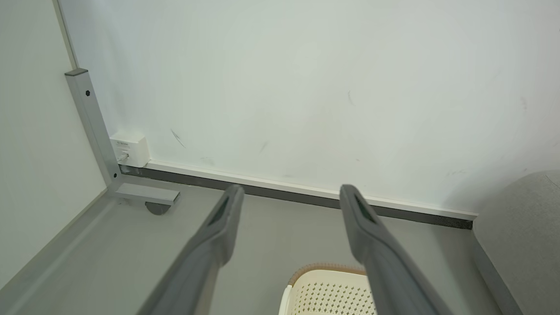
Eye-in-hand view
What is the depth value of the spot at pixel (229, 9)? 53.9 cm.
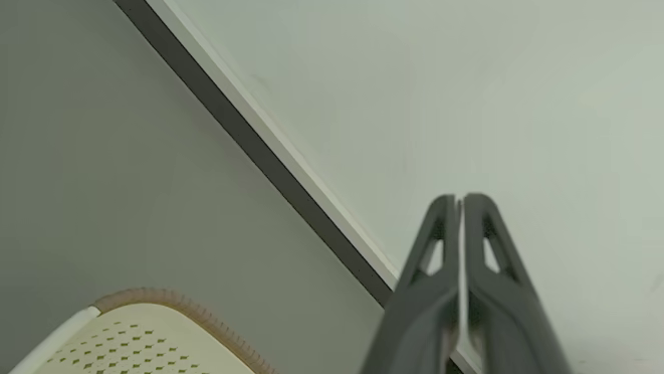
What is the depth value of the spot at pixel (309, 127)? 71.1 cm.
